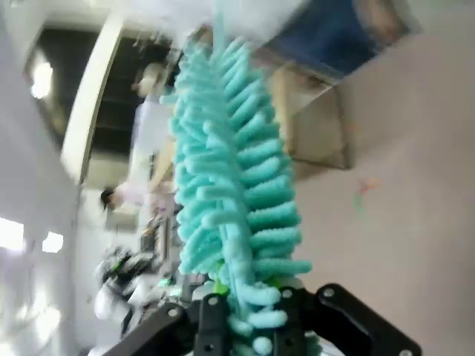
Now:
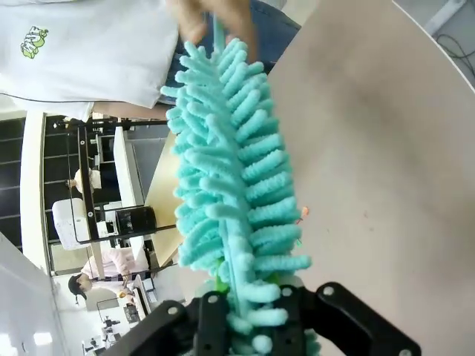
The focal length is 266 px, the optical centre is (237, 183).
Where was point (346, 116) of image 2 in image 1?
[435, 110]
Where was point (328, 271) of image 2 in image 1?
[376, 242]
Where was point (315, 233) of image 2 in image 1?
[376, 205]
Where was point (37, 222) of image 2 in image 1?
[83, 134]
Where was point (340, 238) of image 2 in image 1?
[397, 215]
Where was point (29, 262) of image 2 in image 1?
[64, 168]
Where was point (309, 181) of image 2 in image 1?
[385, 156]
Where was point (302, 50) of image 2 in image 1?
[411, 43]
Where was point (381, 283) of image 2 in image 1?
[420, 266]
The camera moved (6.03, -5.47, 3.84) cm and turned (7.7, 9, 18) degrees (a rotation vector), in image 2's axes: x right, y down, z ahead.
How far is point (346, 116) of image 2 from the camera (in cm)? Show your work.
In image 1: (435, 110)
Lens distortion: too large to triangulate
Depth ~ 35.5 cm
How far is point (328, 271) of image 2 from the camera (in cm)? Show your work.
In image 1: (376, 242)
Lens distortion: too large to triangulate
Depth ~ 41.6 cm
